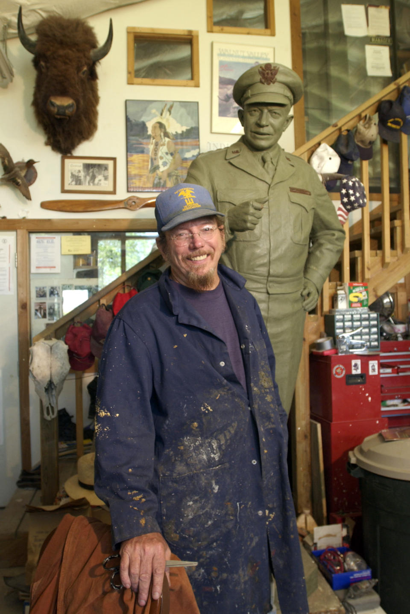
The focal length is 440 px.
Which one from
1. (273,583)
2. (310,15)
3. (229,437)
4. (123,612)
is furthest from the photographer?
(310,15)

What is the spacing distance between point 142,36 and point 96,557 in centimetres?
417

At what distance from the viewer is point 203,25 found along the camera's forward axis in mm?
3973

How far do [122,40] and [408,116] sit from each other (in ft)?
8.22

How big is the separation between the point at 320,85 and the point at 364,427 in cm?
341

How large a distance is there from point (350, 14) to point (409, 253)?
283 centimetres

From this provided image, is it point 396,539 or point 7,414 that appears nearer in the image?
point 396,539

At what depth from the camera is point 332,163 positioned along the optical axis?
2.90m

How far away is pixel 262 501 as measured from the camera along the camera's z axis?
1.43 metres

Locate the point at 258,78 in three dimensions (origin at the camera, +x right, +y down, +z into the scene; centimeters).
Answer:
(26, -110, 209)

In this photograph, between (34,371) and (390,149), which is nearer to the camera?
(34,371)

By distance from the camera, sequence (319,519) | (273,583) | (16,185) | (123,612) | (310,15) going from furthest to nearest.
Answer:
(310,15)
(16,185)
(319,519)
(273,583)
(123,612)

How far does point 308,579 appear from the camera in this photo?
2.19 meters

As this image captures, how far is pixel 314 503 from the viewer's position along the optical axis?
9.32 ft

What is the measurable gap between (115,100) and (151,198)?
92cm

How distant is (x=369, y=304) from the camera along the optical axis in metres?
3.23

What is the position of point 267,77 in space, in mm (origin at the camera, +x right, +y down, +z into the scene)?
(296, -1095, 2082)

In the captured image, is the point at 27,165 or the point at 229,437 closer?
the point at 229,437

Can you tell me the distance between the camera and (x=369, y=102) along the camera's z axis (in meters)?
3.03

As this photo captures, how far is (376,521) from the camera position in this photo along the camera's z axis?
2211mm

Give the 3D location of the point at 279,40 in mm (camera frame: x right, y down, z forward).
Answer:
(688, -2475, 4059)

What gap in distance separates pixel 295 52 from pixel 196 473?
4037 millimetres

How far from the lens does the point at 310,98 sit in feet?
14.3
